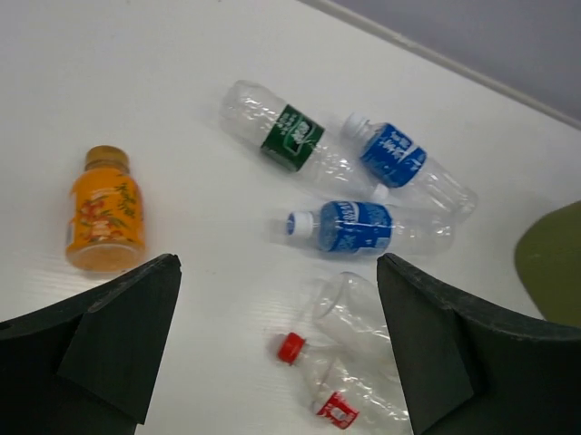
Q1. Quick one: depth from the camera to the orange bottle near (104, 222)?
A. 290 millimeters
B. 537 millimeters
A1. A

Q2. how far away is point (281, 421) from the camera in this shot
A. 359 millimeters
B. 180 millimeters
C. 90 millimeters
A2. A

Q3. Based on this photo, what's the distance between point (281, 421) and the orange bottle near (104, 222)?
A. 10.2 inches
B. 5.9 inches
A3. A

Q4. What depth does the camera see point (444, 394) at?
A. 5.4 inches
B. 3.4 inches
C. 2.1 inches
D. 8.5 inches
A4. B

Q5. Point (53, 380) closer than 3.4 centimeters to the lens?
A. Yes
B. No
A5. B

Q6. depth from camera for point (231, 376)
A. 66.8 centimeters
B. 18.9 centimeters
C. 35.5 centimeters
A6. C

